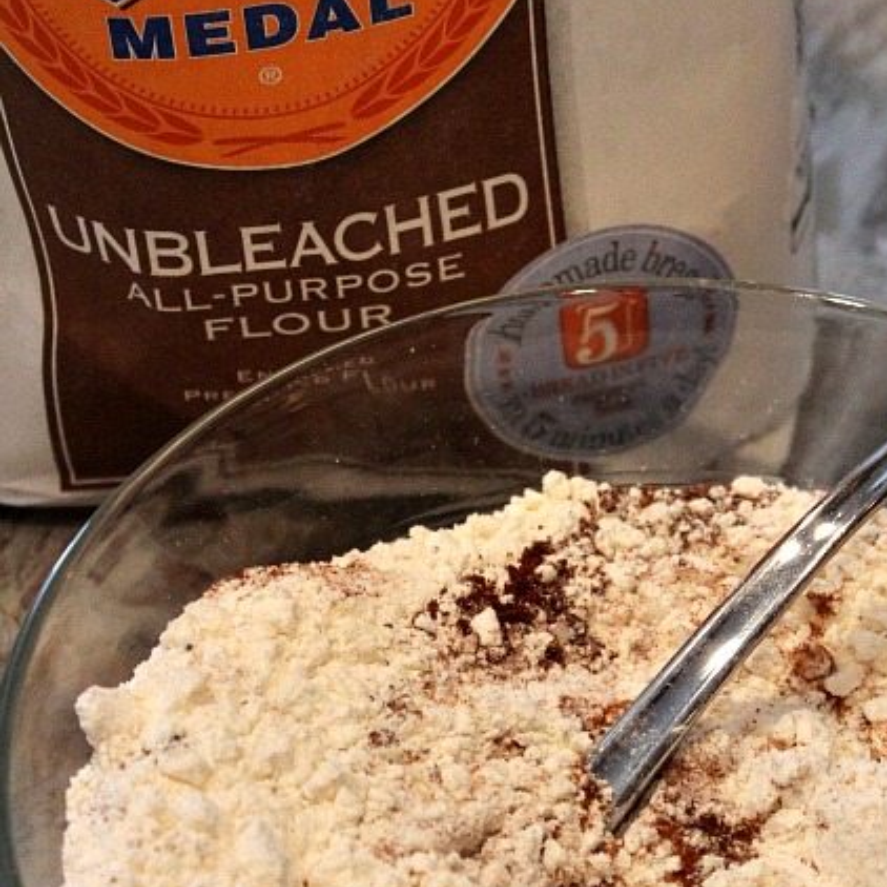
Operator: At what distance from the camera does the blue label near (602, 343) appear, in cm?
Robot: Around 48.5 centimetres.
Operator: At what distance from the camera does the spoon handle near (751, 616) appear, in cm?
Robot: Around 43.4 centimetres.
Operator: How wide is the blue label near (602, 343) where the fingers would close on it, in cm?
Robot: 4.5 centimetres wide.
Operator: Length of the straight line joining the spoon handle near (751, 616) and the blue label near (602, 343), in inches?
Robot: About 2.7 inches, straight-line.
